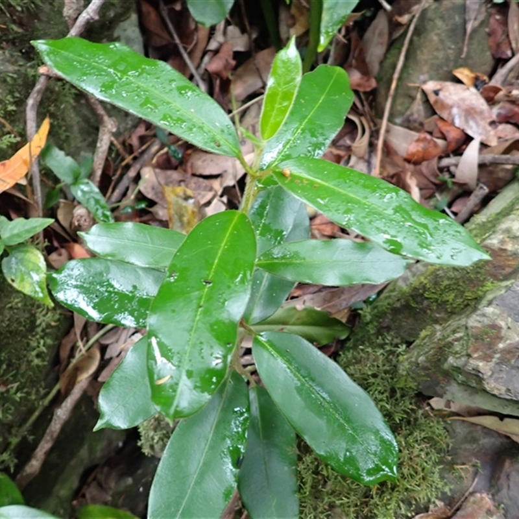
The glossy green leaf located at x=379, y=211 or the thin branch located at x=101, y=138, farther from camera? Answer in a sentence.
Between the glossy green leaf located at x=379, y=211 and the thin branch located at x=101, y=138, the object deeper in the scene is the thin branch.
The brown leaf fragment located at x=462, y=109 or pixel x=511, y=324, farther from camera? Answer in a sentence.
Between the brown leaf fragment located at x=462, y=109 and pixel x=511, y=324, the object deeper in the scene is the brown leaf fragment located at x=462, y=109.
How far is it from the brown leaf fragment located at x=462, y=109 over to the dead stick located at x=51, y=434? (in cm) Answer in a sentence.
Between the brown leaf fragment located at x=462, y=109 and the dead stick located at x=51, y=434, the distance is 38.6 cm.
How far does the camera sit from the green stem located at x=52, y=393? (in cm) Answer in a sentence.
In this image, the depth of the green stem located at x=52, y=393 is roughly 49.4 cm.
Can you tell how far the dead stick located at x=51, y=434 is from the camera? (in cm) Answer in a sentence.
The camera sees the dead stick located at x=51, y=434 at a depth of 48.5 cm.
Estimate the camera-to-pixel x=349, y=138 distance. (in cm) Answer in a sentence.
The camera is separated from pixel x=349, y=138 by 54.2 cm.
